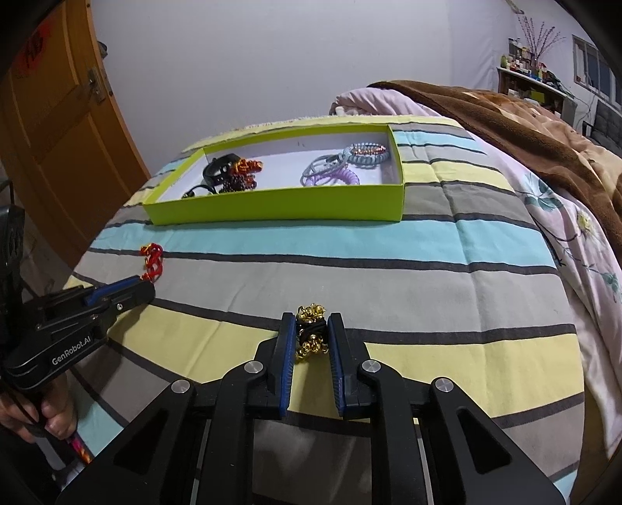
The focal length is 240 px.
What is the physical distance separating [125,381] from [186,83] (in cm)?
134.5

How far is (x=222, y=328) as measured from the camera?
144 mm

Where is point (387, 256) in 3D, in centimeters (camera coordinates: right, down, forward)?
(5.4, -0.3, 16.0)

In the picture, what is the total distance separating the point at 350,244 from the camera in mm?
173

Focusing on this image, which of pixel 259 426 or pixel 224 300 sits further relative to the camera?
pixel 224 300

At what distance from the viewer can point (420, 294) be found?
136 millimetres

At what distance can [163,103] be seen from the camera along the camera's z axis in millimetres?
892

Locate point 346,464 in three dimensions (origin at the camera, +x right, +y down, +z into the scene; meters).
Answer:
(0.018, 0.096, 0.081)

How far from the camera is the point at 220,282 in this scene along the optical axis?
0.562 feet

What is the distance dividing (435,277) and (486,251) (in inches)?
2.04

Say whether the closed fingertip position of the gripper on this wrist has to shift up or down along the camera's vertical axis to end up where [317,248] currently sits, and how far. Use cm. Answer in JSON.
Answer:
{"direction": "up", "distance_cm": 4.6}

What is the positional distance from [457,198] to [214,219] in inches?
9.08

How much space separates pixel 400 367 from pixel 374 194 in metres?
0.118

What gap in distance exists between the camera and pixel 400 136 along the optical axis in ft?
0.958

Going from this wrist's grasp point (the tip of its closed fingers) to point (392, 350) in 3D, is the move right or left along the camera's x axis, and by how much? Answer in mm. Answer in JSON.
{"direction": "right", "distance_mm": 44}

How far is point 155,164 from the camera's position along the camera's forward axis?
112.5 centimetres

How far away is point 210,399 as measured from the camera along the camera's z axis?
0.061m

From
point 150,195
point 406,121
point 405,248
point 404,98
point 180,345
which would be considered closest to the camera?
point 180,345

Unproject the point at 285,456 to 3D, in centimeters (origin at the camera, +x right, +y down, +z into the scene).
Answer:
(-1.2, 9.6, 8.8)

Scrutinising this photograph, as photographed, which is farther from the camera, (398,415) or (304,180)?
(304,180)

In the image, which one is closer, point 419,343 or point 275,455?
point 275,455

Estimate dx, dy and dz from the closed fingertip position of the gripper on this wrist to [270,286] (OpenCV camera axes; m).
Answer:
(-0.027, -0.019, 0.032)

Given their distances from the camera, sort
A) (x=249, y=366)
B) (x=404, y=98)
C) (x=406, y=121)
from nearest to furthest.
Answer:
1. (x=249, y=366)
2. (x=406, y=121)
3. (x=404, y=98)

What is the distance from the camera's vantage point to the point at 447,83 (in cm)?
114.9

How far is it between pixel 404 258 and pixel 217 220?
17.2 cm

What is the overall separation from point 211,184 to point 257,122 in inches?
43.99

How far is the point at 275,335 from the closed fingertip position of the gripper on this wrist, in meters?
0.023
